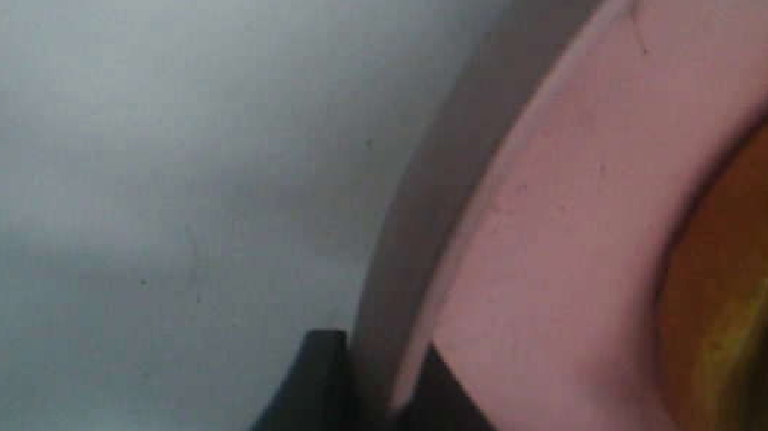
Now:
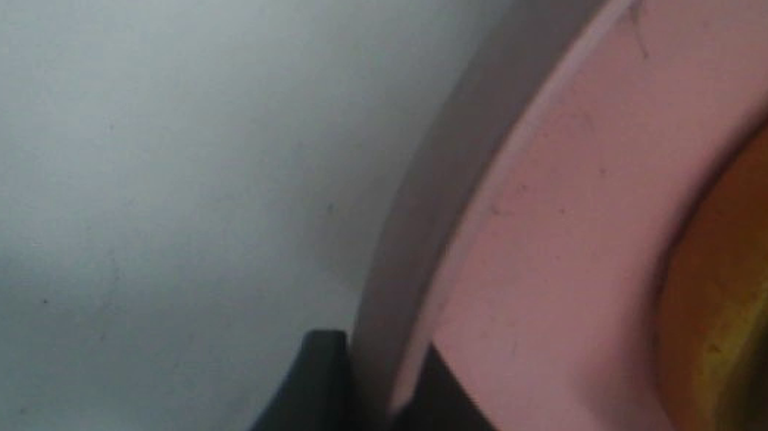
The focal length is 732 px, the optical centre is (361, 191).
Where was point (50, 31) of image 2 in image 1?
[72, 40]
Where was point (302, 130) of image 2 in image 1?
[319, 73]
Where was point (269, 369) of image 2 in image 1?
[333, 291]
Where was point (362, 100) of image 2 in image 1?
[370, 31]
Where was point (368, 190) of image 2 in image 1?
[391, 113]
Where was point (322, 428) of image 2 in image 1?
on the gripper
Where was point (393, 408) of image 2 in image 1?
on the gripper
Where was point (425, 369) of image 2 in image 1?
on the gripper
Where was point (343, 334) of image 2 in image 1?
on the gripper
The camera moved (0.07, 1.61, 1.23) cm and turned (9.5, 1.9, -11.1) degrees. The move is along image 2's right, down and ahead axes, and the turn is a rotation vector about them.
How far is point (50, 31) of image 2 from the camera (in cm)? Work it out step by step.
Match in image 1: (72, 40)
Lens distortion: small
Without the rotation = (72, 40) rotated by (-9.5, -1.9, 11.1) degrees = (74, 108)
Parallax in y = 108 − 31 = 77 px
Pixels from centre = 108 − 191 = -83 px
Depth = (focal length × move down − pixels from centre × move ahead) ÷ parallax = (732 × 1.61 − (-83) × 1.23) ÷ 77 = (1178.52 − (-102.09)) ÷ 77 = 1280.61 ÷ 77 = 16.6 cm
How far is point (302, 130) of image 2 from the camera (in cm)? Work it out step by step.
Match in image 1: (319, 73)
Lens distortion: small
Without the rotation = (319, 73) rotated by (-9.5, -1.9, 11.1) degrees = (307, 186)
Parallax in y = 186 − 130 = 56 px
Pixels from centre = 186 − 191 = -5 px
Depth = (focal length × move down − pixels from centre × move ahead) ÷ parallax = (732 × 1.61 − (-5) × 1.23) ÷ 56 = (1178.52 − (-6.15)) ÷ 56 = 1184.67 ÷ 56 = 21.2 cm
